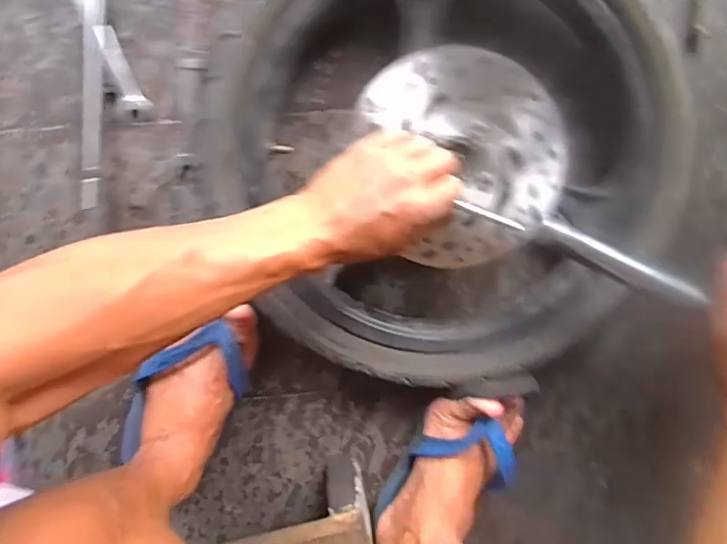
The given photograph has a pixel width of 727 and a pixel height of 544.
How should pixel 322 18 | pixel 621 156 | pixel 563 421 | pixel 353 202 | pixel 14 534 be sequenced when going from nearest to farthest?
pixel 14 534
pixel 353 202
pixel 322 18
pixel 621 156
pixel 563 421

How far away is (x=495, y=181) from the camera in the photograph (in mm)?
471

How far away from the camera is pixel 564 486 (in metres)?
0.644

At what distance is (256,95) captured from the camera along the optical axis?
0.474 m

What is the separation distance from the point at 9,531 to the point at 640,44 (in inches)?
21.03

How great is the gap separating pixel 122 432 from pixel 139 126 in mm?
319

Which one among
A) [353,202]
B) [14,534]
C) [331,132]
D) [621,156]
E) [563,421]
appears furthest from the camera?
[563,421]

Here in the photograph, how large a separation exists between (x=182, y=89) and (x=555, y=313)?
426 mm

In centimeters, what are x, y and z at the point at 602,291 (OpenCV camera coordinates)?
(22.6, 1.7, 52.2)

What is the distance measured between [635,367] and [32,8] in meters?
0.704

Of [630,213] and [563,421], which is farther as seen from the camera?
[563,421]

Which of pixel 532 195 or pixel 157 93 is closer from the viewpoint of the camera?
pixel 532 195

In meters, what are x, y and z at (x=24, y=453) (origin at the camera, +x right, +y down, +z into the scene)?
(-0.363, 0.192, 0.602)

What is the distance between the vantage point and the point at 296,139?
1.751 ft

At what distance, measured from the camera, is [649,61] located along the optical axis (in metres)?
0.452

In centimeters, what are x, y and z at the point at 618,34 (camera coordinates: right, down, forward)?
(21.6, -20.2, 45.0)

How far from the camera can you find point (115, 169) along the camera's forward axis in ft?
1.763

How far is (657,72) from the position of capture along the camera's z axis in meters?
0.457

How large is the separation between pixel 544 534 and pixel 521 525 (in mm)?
27

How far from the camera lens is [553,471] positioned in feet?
2.098

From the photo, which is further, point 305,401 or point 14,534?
point 305,401

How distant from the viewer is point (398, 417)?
1.990ft

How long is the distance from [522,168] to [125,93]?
38.2 centimetres
